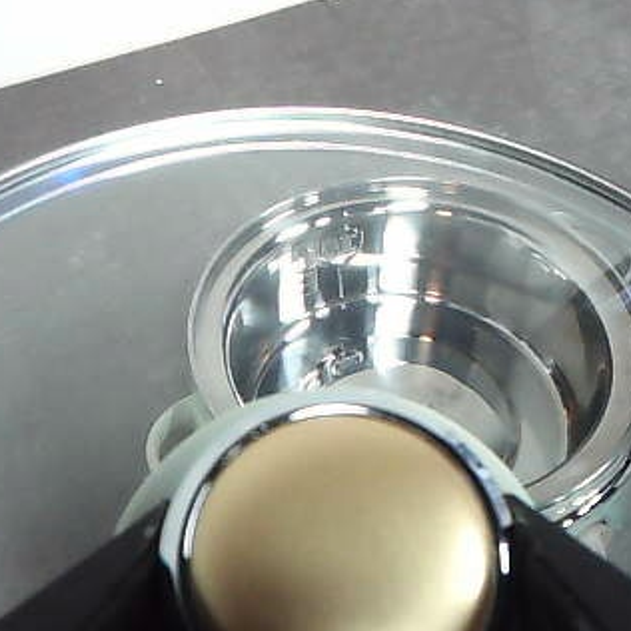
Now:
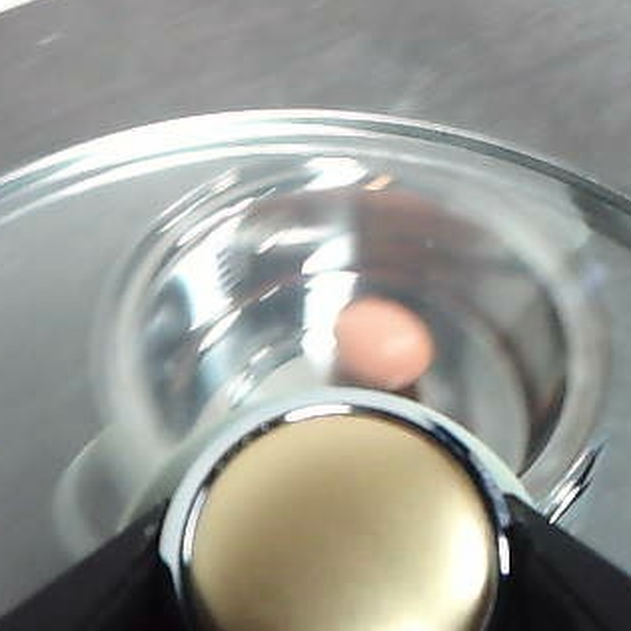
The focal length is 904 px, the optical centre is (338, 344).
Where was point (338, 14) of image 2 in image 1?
[420, 76]
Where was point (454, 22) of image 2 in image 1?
[527, 90]
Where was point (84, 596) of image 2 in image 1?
on the gripper
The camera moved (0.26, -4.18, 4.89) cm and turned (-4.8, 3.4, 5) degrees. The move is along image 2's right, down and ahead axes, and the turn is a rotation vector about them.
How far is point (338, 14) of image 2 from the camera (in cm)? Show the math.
In image 1: (420, 76)
Lens distortion: small
With the camera's turn undone = (420, 76) rotated by (4.8, -3.4, -5) degrees = (340, -12)
Disparity in y = -12 - 14 = -26 px
Pixels from centre = -12 - 344 = -356 px
Depth = (focal length * move down - pixels from centre * move ahead) / disparity = (904 * (-4.18) - (-356) * 4.89) / (-26) = (-3778.72 - (-1740.84)) / (-26) = -2037.88 / (-26) = 78.4 cm
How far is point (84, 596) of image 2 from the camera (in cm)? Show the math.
In image 1: it moves with the camera, so can't triangulate
Depth ~ 9.9 cm
